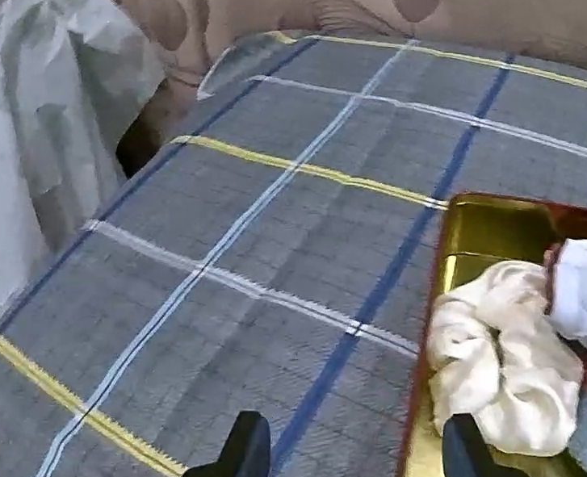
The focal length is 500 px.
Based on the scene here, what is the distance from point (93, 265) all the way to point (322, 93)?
0.24m

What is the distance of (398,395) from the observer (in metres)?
0.22

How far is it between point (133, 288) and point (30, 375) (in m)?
0.08

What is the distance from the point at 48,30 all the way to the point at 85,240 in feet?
1.60

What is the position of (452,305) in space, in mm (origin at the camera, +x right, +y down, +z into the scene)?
(68, 29, 205)

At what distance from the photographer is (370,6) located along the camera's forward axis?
50.0 cm

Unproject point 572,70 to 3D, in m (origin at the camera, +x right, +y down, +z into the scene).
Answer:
(0.263, -0.171, 0.406)

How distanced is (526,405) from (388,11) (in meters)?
0.45

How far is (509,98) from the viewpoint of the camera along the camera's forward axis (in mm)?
386

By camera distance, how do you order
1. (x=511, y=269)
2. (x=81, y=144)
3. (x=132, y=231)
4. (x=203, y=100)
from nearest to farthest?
(x=511, y=269) < (x=132, y=231) < (x=203, y=100) < (x=81, y=144)

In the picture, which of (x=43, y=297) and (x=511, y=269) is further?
(x=43, y=297)

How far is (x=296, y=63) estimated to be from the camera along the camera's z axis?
48.1 cm

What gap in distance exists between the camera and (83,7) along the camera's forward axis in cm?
66.2

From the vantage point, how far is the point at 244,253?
0.984ft

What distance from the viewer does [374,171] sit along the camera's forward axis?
341 millimetres

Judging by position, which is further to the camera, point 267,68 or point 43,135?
point 43,135

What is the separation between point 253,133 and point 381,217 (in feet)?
0.47

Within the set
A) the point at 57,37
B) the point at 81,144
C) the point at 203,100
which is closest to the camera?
the point at 203,100

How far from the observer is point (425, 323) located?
7.51 inches

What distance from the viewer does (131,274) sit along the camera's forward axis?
0.986ft

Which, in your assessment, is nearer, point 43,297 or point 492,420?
point 492,420

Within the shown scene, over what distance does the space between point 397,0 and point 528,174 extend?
0.890 ft

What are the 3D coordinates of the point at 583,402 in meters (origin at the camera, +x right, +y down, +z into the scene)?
(0.117, 0.065, 0.168)
